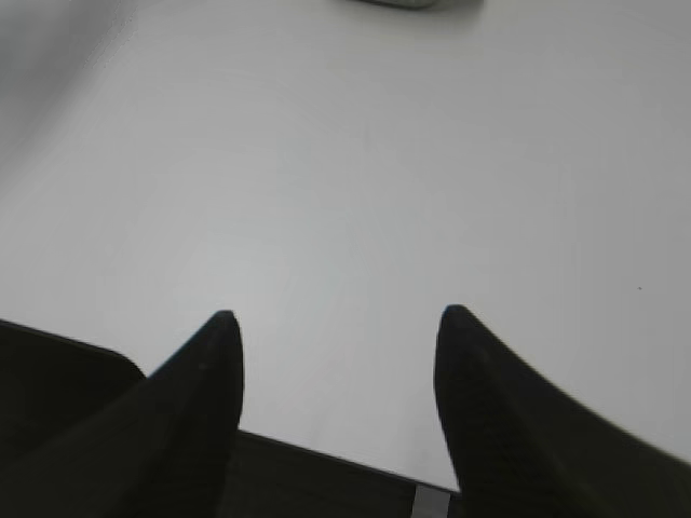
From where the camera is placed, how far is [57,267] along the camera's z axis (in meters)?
0.358

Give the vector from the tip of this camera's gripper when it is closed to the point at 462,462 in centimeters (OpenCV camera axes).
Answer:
(2.4, 1.8, -1.7)

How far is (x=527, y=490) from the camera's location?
71 millimetres

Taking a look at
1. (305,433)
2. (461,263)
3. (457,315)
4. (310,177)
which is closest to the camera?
(457,315)

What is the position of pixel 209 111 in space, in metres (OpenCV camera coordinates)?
(-0.111, -0.103, 0.427)

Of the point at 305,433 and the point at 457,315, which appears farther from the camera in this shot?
the point at 305,433

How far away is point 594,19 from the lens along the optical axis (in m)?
0.497

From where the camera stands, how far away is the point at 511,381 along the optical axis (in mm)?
87

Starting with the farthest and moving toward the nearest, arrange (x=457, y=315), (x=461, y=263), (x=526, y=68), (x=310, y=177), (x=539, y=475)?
1. (x=526, y=68)
2. (x=310, y=177)
3. (x=461, y=263)
4. (x=457, y=315)
5. (x=539, y=475)

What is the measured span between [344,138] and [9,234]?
0.248 meters

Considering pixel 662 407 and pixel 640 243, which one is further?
pixel 640 243

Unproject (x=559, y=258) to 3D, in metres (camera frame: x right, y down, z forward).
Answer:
(0.149, 0.014, 0.374)

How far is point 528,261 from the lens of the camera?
372 millimetres

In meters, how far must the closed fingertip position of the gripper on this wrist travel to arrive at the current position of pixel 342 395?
0.214

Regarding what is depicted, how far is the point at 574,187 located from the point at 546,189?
2.2 centimetres

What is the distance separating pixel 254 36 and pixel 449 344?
1.406ft

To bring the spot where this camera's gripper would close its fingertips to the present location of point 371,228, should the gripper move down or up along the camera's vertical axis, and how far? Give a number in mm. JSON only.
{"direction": "up", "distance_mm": 33}

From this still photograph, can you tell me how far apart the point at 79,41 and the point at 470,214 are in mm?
362

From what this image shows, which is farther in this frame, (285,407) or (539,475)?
(285,407)

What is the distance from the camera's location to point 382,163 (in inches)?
16.07

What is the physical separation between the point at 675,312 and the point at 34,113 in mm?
493

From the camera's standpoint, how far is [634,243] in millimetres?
383

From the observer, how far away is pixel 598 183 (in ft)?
1.334

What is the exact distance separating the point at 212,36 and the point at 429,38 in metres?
0.193

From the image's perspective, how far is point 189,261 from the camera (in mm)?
362

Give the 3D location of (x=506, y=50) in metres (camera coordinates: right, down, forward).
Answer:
(0.141, -0.168, 0.474)

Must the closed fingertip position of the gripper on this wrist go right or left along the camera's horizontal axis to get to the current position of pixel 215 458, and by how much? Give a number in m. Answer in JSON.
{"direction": "left", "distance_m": 0.023}
